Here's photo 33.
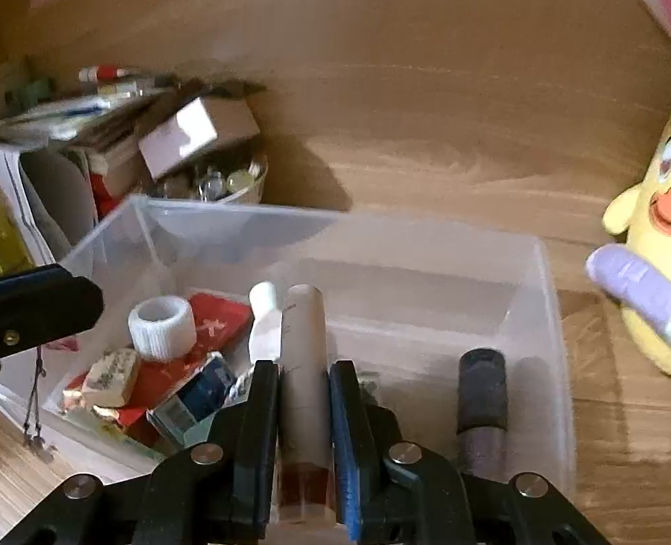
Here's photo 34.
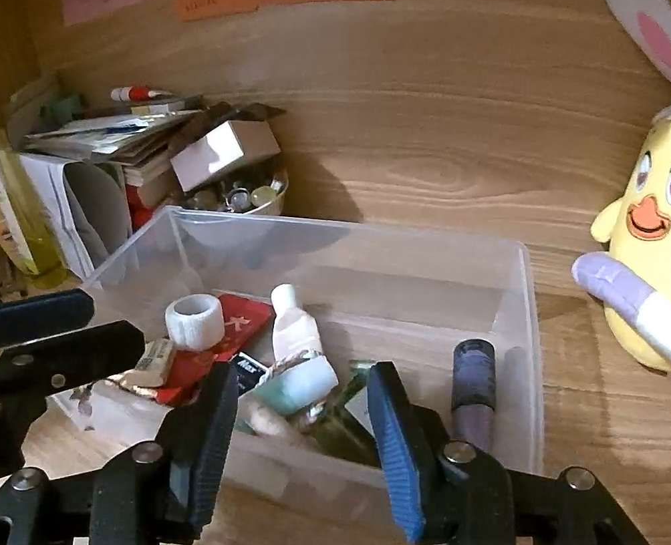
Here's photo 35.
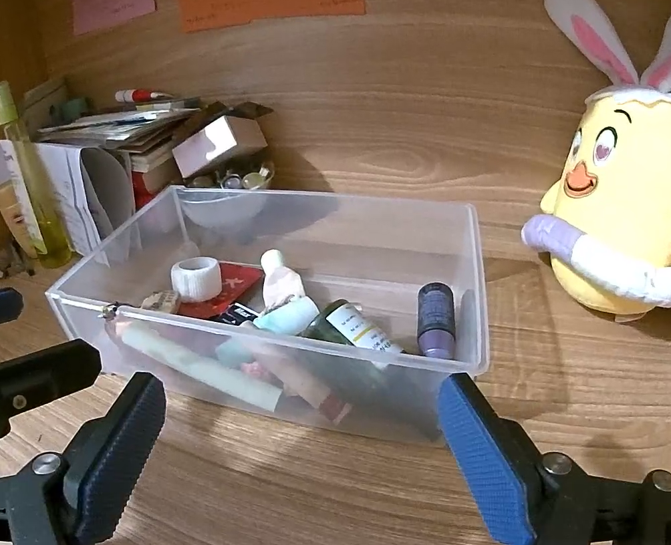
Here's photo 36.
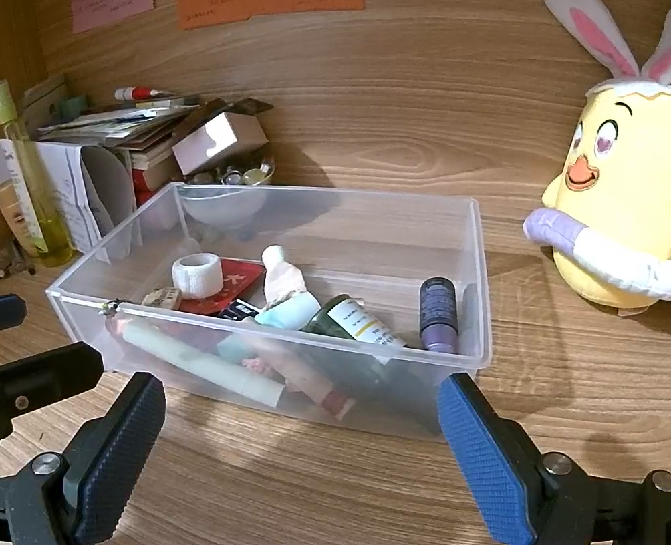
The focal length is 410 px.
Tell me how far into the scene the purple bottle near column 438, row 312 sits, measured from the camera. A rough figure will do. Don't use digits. Twenty-six centimetres
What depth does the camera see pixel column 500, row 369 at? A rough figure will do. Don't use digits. Twenty-five centimetres
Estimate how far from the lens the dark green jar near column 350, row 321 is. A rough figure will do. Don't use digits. Twenty-two centimetres
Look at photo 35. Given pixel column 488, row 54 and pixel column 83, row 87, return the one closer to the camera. Pixel column 488, row 54
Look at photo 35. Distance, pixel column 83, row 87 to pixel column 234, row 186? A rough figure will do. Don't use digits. Thirty-one centimetres
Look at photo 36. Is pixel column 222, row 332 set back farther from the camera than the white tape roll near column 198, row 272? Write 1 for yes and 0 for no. 0
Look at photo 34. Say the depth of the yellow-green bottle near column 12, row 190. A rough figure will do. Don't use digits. Twenty-nine centimetres
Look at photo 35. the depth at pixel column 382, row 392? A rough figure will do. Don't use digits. Nineteen centimetres
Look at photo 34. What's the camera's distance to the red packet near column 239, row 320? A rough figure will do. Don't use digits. Twenty-nine centimetres
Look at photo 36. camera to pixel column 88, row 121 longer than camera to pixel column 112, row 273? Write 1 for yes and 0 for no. 1
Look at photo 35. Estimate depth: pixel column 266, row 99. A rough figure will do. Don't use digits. Forty-one centimetres
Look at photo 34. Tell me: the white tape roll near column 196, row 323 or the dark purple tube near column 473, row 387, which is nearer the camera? The dark purple tube
